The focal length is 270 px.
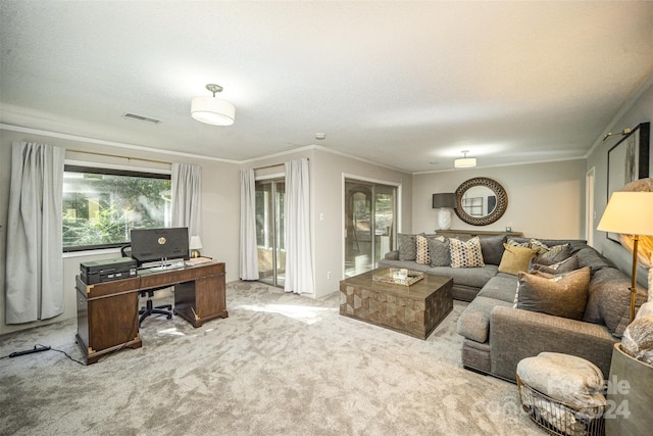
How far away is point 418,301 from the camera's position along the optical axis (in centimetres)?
284

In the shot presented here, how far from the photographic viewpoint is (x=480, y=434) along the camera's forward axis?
160 cm

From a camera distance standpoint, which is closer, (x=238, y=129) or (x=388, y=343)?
(x=388, y=343)

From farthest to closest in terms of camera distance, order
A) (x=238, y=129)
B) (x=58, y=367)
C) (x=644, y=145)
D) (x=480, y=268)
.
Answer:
(x=480, y=268)
(x=238, y=129)
(x=58, y=367)
(x=644, y=145)

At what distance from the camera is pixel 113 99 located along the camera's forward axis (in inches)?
93.3

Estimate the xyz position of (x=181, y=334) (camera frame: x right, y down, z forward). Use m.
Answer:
(-1.60, 1.28, 2.97)

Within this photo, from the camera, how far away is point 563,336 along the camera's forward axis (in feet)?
5.93

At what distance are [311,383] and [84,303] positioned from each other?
2.23 metres

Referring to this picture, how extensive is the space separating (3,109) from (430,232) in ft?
23.6

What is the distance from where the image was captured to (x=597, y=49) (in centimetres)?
164

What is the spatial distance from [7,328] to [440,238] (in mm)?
5826

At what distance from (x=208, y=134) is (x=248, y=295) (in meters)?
2.47

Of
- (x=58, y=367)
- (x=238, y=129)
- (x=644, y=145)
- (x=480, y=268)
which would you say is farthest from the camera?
(x=480, y=268)

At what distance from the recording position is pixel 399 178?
643 centimetres

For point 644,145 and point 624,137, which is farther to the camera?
point 624,137

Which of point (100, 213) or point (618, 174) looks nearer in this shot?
point (618, 174)

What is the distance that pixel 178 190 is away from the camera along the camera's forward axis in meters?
4.33

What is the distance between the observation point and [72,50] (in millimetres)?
1648

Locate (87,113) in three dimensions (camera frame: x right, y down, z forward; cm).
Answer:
(-241, -105, 271)

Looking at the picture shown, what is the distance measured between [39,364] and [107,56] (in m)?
2.70

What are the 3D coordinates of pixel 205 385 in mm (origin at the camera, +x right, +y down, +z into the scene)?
(-939, 1300, 2092)

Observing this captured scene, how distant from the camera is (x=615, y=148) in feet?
8.91

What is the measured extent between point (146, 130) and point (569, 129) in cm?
516
